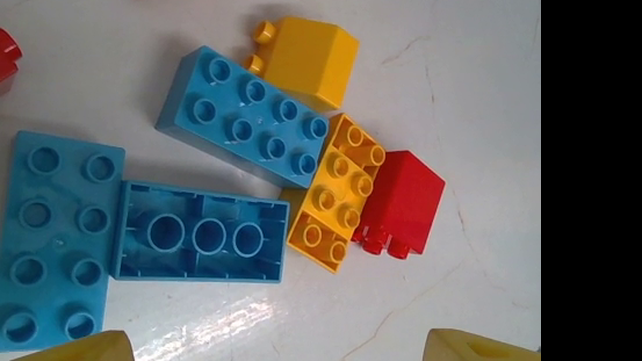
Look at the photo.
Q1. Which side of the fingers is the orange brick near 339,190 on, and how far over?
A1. 28 mm right

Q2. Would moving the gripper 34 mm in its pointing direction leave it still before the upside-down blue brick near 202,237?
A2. yep

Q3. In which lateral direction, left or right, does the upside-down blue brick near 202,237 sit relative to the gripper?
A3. left

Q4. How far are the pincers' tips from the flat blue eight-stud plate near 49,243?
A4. 80 mm

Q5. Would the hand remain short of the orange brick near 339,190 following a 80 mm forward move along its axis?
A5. yep

